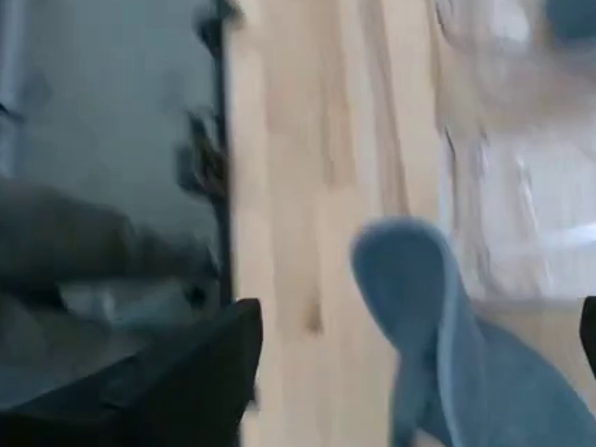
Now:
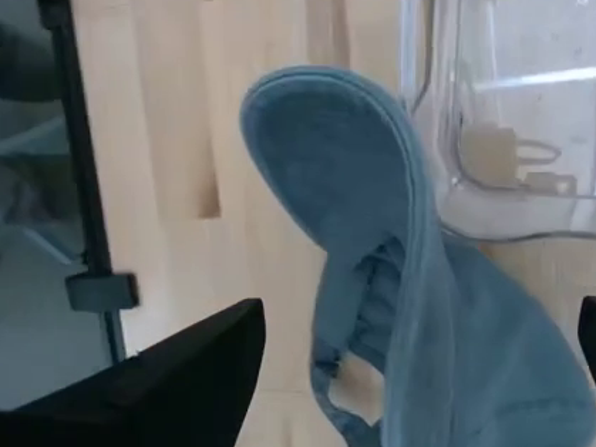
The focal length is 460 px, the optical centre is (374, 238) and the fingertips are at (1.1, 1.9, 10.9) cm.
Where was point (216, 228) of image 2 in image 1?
[319, 340]
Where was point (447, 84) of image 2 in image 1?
[470, 227]
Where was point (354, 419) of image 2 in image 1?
out of view
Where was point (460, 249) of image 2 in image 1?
[491, 327]
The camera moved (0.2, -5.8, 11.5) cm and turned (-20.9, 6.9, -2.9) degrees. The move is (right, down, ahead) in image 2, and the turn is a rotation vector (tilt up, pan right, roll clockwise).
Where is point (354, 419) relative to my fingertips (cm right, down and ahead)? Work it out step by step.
In image 1: out of view, so can't triangulate
Estimated depth: about 30.4 cm
Right of the camera = (x - centre x) * depth / focal length = (354 - 374) * 30.4 / 460 = -1.3 cm
Down from the camera = (y - centre y) * depth / focal length = (419 - 238) * 30.4 / 460 = 12.0 cm
Offset = (right, down, depth) - fingertips = (-1.3, 12.0, 30.4) - (1.1, 1.9, 10.9) = (-2.4, 10.1, 19.5) cm
Would closing now pinch that exact spot? no
